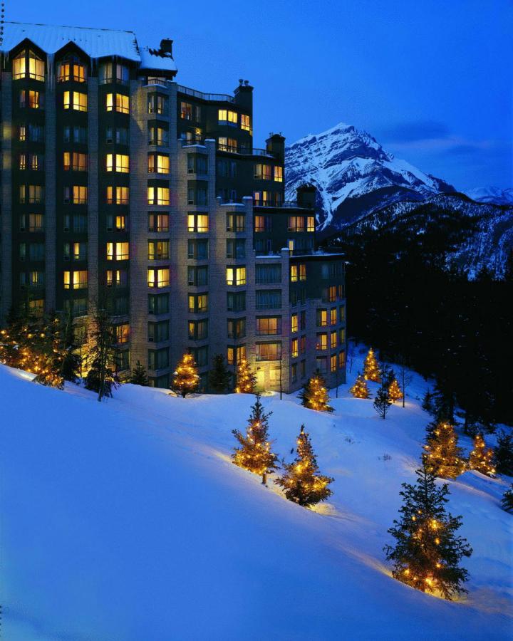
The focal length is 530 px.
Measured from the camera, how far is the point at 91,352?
35.3 meters

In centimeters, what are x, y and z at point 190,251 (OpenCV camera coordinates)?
(-642, -670, 5197)

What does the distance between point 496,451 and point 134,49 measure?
50.9 meters

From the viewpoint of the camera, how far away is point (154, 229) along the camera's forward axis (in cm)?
5159

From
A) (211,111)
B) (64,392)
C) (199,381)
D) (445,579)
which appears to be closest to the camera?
(445,579)

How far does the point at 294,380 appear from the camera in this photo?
5328 cm

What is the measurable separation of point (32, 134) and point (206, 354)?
85.1ft

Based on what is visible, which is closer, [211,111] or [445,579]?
[445,579]

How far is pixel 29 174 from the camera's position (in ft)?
160

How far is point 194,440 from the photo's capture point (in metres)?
26.6

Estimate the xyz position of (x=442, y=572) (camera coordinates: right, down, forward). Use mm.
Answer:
(5721, 7755, 16375)

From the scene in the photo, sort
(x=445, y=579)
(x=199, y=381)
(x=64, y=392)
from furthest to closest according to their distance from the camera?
(x=199, y=381) → (x=64, y=392) → (x=445, y=579)

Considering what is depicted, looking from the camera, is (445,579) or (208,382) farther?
(208,382)

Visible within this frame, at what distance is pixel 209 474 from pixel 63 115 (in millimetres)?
41309

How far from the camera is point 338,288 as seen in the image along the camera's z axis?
57344 mm

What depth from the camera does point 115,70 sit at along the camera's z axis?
5009cm

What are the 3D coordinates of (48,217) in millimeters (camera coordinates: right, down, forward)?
(-19295, -9532, 49375)

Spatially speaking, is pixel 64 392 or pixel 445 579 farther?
pixel 64 392

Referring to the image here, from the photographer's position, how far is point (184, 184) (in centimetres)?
5194

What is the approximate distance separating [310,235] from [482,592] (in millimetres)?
45264

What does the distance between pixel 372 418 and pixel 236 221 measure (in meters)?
22.7

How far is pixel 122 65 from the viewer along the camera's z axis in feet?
166

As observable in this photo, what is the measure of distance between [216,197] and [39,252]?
17443 millimetres
